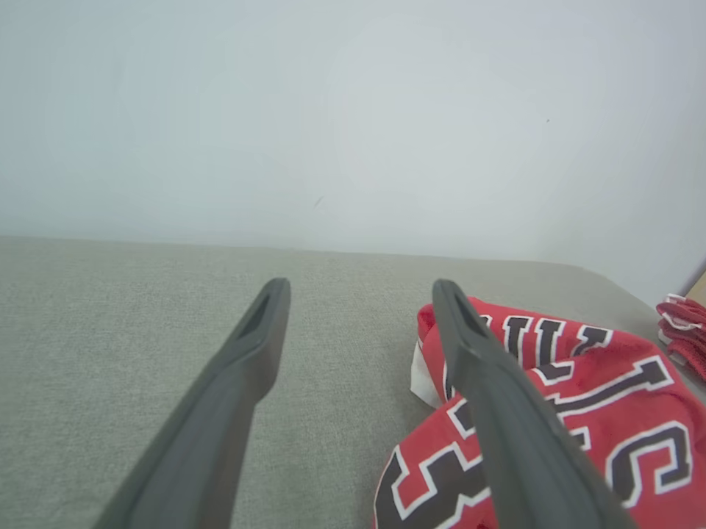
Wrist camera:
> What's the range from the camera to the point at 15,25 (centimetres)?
35.7 centimetres
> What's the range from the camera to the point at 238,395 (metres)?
0.072 metres
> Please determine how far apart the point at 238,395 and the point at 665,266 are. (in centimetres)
123.1 centimetres
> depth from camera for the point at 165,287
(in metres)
0.281 metres
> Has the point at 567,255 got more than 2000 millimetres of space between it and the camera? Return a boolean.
false
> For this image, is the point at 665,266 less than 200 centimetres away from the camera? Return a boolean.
true
